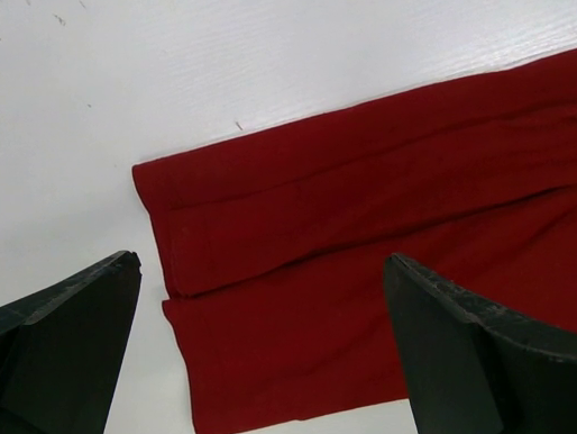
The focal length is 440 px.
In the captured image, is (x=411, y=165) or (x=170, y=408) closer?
(x=411, y=165)

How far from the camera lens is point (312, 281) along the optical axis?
29.8cm

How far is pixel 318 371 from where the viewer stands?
30.6 cm

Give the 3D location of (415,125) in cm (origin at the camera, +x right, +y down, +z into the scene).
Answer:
(8.1, -5.8, 28.0)

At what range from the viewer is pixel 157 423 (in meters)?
0.332

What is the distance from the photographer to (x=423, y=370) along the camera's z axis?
11.1cm

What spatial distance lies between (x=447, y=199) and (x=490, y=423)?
222mm

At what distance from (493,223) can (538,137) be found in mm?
59

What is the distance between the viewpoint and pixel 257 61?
28.7 cm

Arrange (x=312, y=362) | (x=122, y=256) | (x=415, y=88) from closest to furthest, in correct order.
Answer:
(x=122, y=256) → (x=415, y=88) → (x=312, y=362)

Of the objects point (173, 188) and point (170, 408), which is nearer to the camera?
point (173, 188)

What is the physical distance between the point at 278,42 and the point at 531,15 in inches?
6.18

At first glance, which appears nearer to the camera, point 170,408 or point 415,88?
point 415,88

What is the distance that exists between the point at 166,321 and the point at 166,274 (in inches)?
1.43

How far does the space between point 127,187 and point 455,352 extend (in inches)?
10.49

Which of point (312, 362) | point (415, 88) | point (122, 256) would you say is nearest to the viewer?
point (122, 256)

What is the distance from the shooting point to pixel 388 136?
0.283 m

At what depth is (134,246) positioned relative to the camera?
1.028 feet

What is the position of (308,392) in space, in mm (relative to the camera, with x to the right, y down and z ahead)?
(14, 123, 309)

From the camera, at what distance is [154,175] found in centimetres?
29.6

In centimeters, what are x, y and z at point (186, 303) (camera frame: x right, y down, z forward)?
(-7.0, 5.9, 30.3)

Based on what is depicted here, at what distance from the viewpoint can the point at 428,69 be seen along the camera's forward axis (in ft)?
0.915

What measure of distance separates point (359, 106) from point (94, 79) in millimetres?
182
